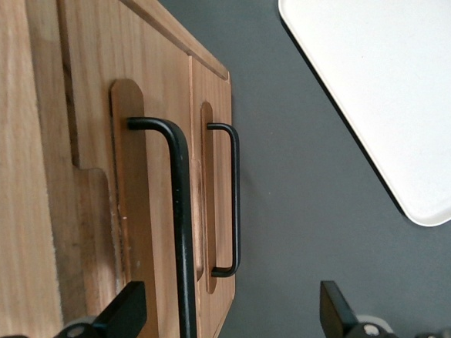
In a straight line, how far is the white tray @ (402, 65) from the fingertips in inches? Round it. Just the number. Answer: 15
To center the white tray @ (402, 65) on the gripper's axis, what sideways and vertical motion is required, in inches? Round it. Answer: right: 8 and up: 7
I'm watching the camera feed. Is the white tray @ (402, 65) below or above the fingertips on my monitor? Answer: above
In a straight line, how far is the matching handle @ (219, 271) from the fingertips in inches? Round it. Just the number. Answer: 7
